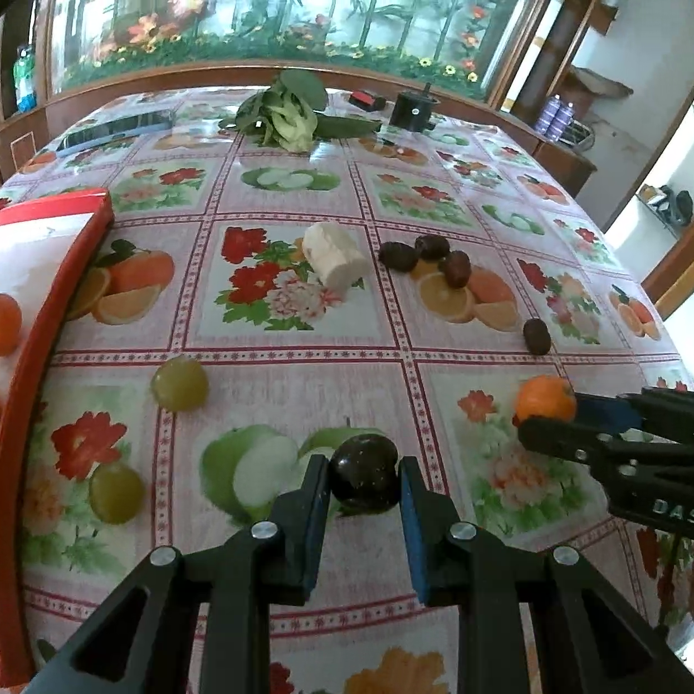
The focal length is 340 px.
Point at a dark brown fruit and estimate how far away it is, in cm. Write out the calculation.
Pixel: (400, 257)
Endpoints: (379, 251), (417, 262)
Span in pixels = sqrt((417 - 379)^2 + (262 - 251)^2) = 40 px
Real span: about 2.5 cm
Depth = focal length * real span / span in pixels = 340 * 2.5 / 40 = 21.2 cm
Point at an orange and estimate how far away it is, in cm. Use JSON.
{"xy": [124, 307], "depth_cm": 15.4}
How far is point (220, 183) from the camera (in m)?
0.232
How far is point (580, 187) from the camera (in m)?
1.222
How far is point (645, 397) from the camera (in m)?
0.148
